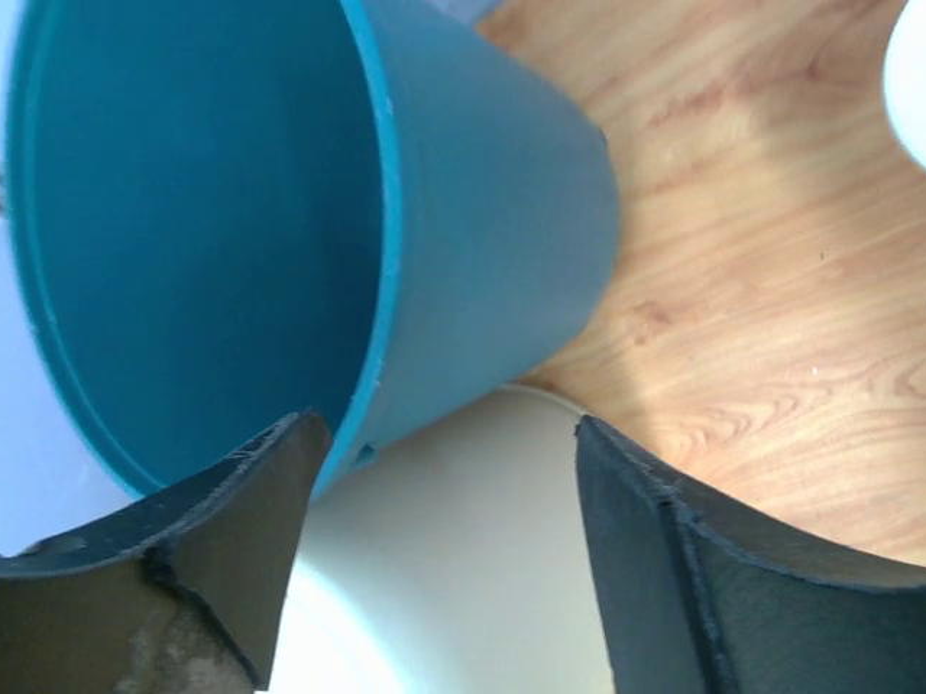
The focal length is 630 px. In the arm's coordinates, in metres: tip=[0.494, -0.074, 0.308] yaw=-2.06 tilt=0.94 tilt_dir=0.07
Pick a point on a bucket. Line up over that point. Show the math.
Bucket: at (311, 191)
Where the gripper would land: (721, 332)
Error right in the picture: about -0.217 m
Error up in the picture: about 0.083 m
Picture right, in the arm's axes = (cos(yaw), sin(yaw)) = (cos(-2.06), sin(-2.06)) = (-0.470, -0.883)
Picture up, in the arm's axes = (-sin(yaw), cos(yaw)) = (0.883, -0.470)
Move = error right * picture right + error up * picture up = -0.217 * (-0.470, -0.883) + 0.083 * (0.883, -0.470) = (0.175, 0.153) m
New position = tip + move = (0.494, -0.074) + (0.175, 0.153) = (0.669, 0.079) m
Distance to move = sqrt(0.175^2 + 0.153^2) = 0.232 m
Already lined up (within 0.02 m)? 0.232 >= 0.02, so no
